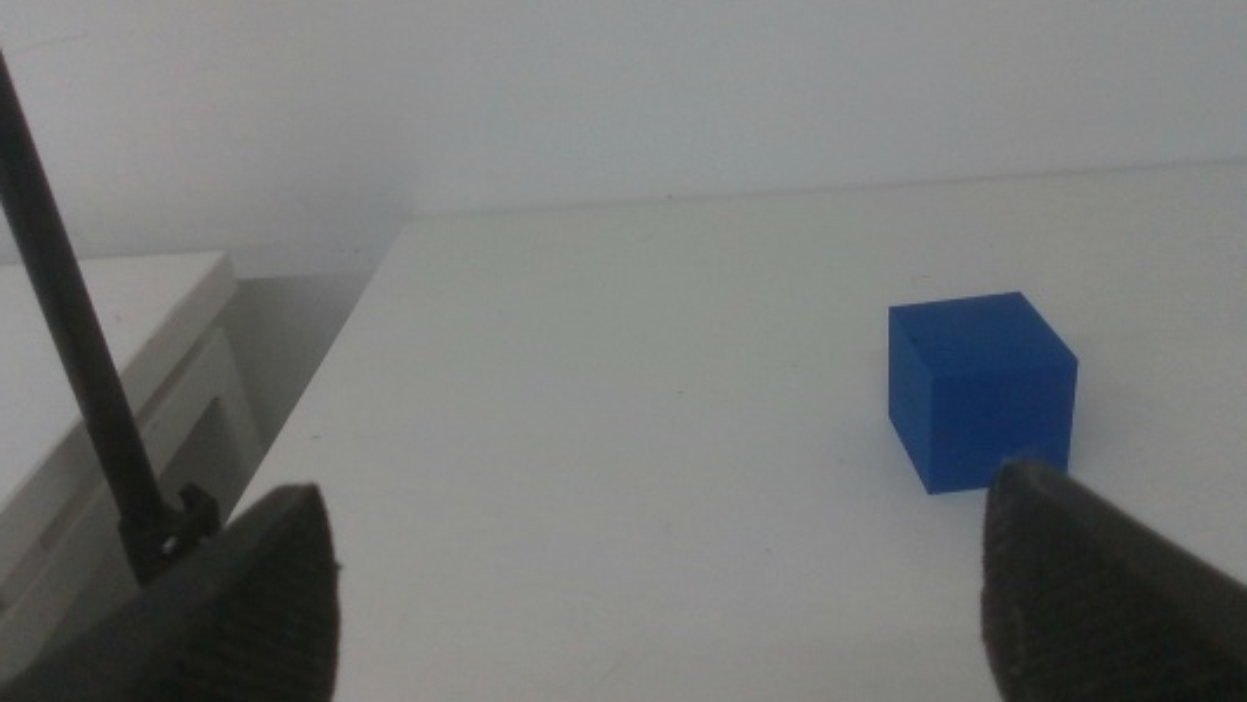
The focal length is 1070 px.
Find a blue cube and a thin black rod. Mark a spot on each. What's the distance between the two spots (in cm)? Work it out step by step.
Blue cube: at (981, 394), depth ≈ 36.5 cm
Thin black rod: at (22, 208), depth ≈ 42.4 cm
Gap in the image plane ≈ 36.6 cm
Depth gap = 42.4 − 36.5 = 5.9 cm
Distance = √(gap in the image plane² + depth gap²) = √(36.6² + 5.9²) = 37.1 cm
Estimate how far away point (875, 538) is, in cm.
37.1
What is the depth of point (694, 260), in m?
0.580
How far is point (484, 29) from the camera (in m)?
0.608
